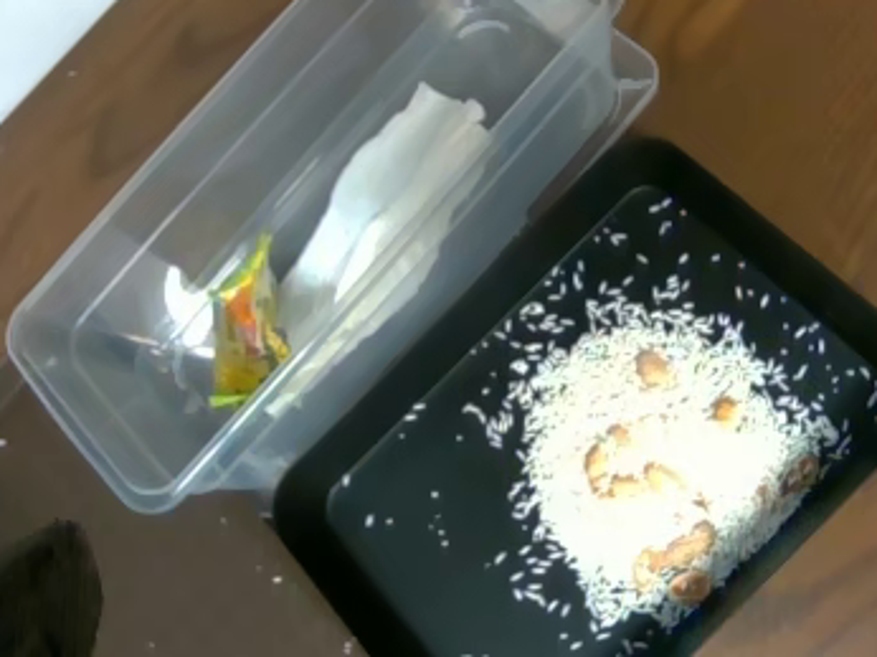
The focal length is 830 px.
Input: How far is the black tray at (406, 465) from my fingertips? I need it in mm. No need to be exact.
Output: 341
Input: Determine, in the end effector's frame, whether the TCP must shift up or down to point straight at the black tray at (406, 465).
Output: down
